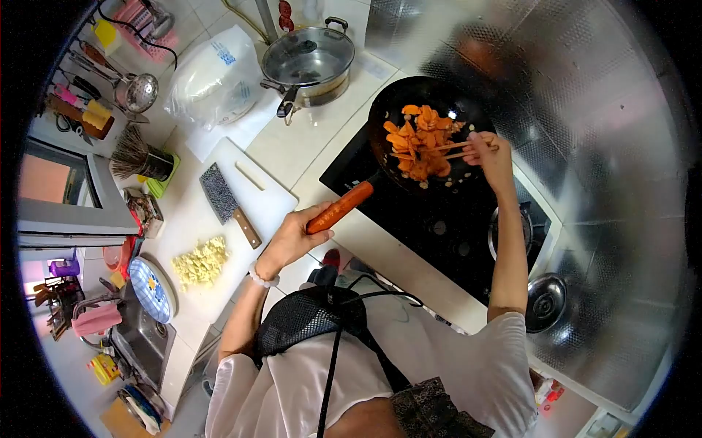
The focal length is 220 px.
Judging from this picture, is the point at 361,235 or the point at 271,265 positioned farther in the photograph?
the point at 361,235

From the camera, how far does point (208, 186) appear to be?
534 millimetres

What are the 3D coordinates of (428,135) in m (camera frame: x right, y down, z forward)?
(0.168, -0.214, 0.522)

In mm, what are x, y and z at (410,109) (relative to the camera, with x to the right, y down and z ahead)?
(123, -282, 511)

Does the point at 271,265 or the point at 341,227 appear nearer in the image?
the point at 271,265

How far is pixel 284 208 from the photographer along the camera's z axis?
0.556 metres

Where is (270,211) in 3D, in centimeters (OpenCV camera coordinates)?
(-23.7, -2.2, 54.7)

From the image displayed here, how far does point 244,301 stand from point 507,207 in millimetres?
448

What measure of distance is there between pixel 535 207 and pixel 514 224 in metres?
0.490

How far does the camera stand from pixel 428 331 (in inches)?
12.49

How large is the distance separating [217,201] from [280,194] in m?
0.196

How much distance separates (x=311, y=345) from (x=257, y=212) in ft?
1.281

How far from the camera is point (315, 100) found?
59.8cm

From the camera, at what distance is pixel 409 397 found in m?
0.152

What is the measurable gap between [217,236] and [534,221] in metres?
1.017

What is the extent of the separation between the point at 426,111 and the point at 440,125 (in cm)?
5.3

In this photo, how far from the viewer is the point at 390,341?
276mm

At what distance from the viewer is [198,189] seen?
537mm

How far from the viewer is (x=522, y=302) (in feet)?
0.968

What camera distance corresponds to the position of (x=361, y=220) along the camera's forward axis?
0.562 m
